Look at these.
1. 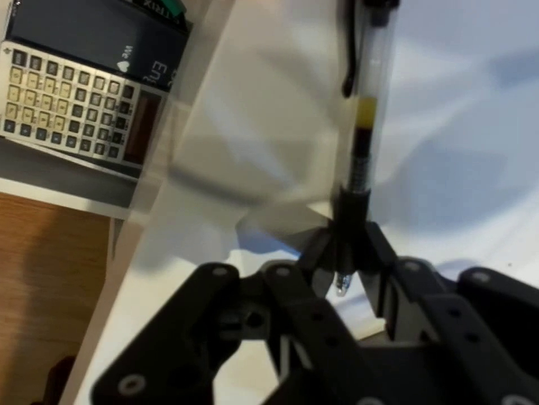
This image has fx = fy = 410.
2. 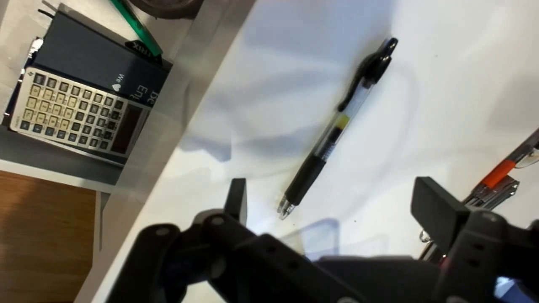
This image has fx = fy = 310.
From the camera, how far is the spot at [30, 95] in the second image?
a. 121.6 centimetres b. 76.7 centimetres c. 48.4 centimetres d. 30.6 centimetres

d. 30.6 centimetres

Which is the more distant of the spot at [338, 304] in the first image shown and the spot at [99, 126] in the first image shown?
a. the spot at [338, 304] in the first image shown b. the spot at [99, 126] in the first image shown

b. the spot at [99, 126] in the first image shown

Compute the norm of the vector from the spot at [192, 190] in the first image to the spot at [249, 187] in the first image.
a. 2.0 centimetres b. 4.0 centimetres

a. 2.0 centimetres

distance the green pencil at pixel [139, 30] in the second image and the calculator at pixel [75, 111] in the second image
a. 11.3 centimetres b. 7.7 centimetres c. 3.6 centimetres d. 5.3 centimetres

a. 11.3 centimetres

